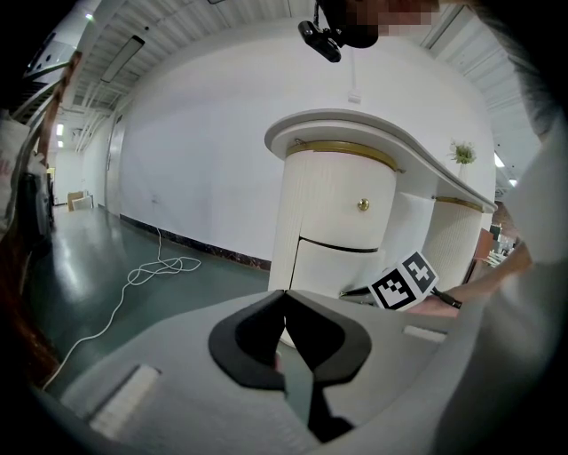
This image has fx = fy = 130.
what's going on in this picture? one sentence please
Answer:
a wide fisheye view from a gripper shows a white curved cabinet against a pale wall, with a hand near a black and white marker block and a cord lying on the floor.
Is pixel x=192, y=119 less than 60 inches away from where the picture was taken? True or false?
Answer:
True.
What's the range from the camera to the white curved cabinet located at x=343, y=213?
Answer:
Roughly 11.5 inches.
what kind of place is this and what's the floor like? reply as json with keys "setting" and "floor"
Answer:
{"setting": "indoor room with pale walls", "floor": "smooth dark greenish-grey"}
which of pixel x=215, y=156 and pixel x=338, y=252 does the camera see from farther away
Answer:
Pixel x=215, y=156.
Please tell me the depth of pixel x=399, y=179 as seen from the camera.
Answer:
Roughly 16.4 inches.
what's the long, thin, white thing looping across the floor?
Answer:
it's a white cord or cable.
